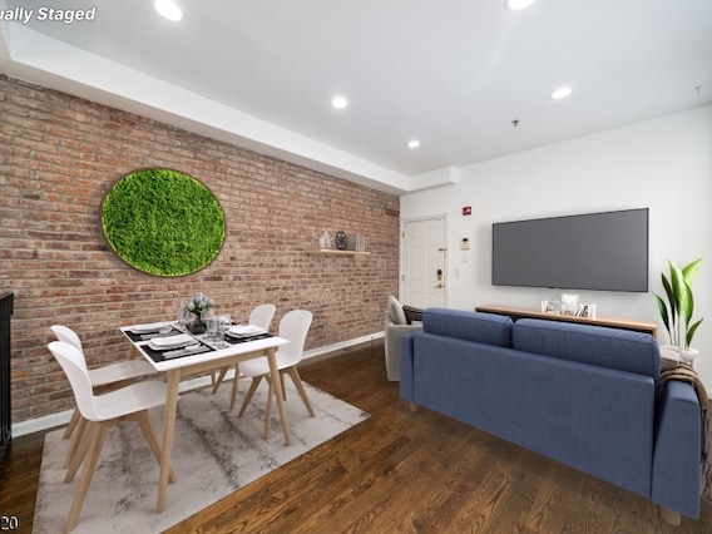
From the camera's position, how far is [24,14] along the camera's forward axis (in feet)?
6.14

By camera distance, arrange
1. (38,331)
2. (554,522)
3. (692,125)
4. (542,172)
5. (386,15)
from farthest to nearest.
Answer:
(542,172) → (692,125) → (38,331) → (386,15) → (554,522)

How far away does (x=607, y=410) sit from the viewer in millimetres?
1580

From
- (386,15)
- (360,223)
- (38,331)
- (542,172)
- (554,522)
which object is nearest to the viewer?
(554,522)

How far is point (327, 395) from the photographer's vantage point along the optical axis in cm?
284

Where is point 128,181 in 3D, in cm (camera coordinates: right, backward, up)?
(-199, -260, 75)

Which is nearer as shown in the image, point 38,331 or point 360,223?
point 38,331

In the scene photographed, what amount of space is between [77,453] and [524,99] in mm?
4253

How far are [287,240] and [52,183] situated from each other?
2.17 metres

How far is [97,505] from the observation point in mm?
1534

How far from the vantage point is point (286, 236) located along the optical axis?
3829mm

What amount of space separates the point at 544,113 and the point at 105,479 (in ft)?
15.1

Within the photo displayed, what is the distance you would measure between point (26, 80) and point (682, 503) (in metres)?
4.69

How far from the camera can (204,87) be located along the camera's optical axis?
8.68 ft

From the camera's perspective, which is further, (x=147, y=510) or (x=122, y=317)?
(x=122, y=317)

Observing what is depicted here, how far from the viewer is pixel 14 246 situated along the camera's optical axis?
2133 mm

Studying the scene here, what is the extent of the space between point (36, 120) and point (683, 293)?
5.64 meters

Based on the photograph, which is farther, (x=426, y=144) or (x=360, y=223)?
(x=360, y=223)

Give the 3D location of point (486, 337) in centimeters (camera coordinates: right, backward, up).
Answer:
(90, -207, -48)

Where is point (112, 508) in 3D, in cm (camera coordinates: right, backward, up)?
(-125, -152, -124)

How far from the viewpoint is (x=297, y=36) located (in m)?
2.06

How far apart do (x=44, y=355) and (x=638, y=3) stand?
4.66m

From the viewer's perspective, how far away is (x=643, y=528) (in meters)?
1.45
